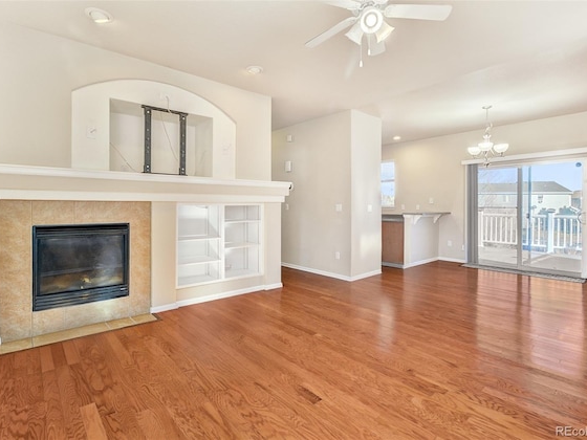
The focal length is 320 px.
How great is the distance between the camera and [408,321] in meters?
3.30

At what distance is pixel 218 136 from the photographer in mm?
3967

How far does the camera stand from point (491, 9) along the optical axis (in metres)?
2.47

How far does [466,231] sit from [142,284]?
618 centimetres

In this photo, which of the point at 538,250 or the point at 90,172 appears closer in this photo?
the point at 90,172

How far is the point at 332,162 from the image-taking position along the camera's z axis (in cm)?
530

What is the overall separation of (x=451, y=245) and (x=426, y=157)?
6.72ft

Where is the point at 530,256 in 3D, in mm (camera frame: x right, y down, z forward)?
(4372, 665, 5919)

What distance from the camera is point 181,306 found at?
3670 mm

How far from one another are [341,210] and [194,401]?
149 inches

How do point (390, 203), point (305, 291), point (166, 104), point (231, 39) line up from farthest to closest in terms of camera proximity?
point (390, 203) > point (305, 291) > point (166, 104) > point (231, 39)

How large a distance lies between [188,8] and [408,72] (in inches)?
95.4

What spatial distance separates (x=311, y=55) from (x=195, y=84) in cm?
146

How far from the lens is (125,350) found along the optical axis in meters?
2.56

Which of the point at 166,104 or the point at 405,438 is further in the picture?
the point at 166,104

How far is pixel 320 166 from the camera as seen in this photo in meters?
5.51

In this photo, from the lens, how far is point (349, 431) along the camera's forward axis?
1665 mm

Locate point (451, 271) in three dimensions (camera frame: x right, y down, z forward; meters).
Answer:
(2.87, 0.94, 5.84)

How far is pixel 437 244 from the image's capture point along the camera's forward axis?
7201 millimetres

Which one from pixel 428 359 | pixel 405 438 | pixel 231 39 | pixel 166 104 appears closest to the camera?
pixel 405 438

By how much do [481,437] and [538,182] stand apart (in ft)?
18.7

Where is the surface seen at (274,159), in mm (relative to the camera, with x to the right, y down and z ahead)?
(-399, -1233, 6470)

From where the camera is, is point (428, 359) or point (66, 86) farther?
point (66, 86)
